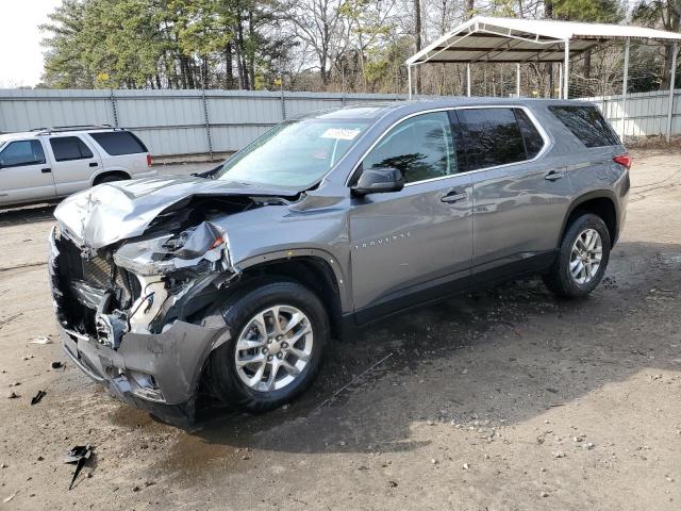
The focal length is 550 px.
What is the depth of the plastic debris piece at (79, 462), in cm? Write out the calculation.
Edge pixels: (92, 449), (68, 487)
True size ≈ 26.0 cm
Size in pixels = √((92 − 68)² + (487 − 449)²) = 45 px
Depth = focal length × true size / size in pixels = 550 × 26.0 / 45 = 317.8 cm
